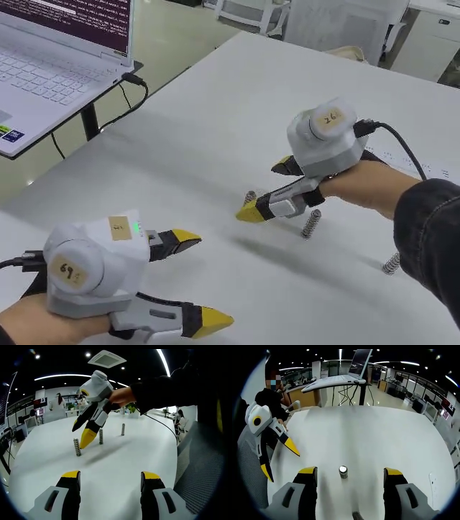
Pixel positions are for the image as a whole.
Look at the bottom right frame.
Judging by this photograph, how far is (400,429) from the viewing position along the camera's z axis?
0.282m

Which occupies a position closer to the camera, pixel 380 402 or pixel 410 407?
pixel 380 402

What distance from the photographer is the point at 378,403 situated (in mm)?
2434

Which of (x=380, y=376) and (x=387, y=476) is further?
(x=380, y=376)

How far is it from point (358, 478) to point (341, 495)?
2.23 inches

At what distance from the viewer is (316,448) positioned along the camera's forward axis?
0.203 metres

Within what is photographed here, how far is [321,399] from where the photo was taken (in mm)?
1782

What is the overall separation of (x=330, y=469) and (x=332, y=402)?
2.425 metres

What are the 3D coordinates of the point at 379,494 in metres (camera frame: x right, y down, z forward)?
(0.071, 0.136, 0.124)

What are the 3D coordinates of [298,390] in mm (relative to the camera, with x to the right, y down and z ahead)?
(-1280, -1155, 1316)

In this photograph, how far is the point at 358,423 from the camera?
286mm

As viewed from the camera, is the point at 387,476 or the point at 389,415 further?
the point at 389,415

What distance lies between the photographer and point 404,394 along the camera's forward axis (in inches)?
130.95

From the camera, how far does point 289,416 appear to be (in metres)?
0.595

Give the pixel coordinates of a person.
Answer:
[271, 395]

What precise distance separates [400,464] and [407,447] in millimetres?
85

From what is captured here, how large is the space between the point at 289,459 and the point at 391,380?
5864 mm

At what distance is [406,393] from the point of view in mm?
3365
